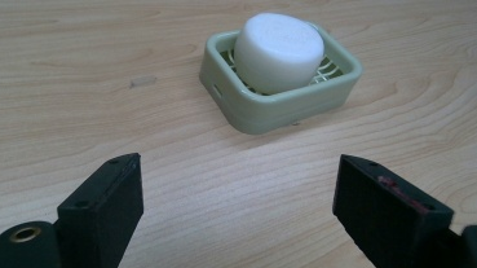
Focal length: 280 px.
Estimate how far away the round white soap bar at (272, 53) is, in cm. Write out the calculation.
True size ≈ 6.3 cm
Edges: (235, 46), (318, 63)
Apparent size = √((318 - 235)² + (63 - 46)²) = 85 px
Depth = focal length · true size / apparent size = 280 · 6.3 / 85 = 20.8 cm
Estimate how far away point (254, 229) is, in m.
0.175
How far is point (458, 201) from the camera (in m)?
0.213
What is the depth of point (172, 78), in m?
0.240
